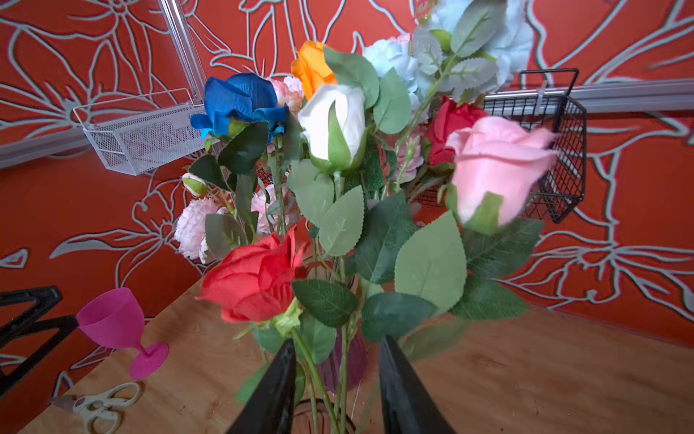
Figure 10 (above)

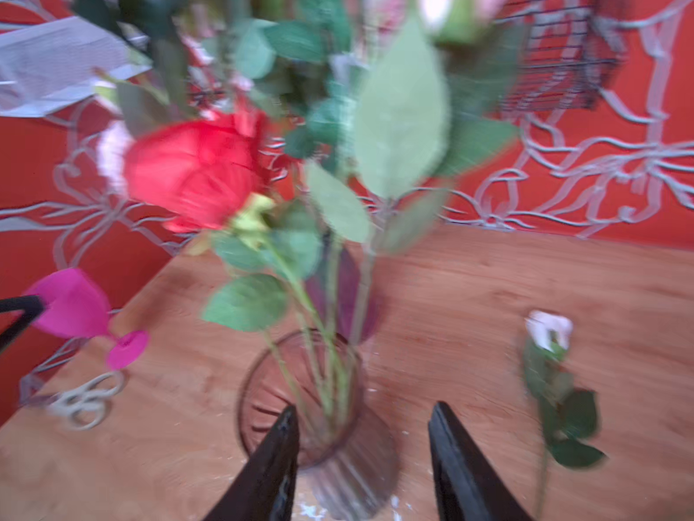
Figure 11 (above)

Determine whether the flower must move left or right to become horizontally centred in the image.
right
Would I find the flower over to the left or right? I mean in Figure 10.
right
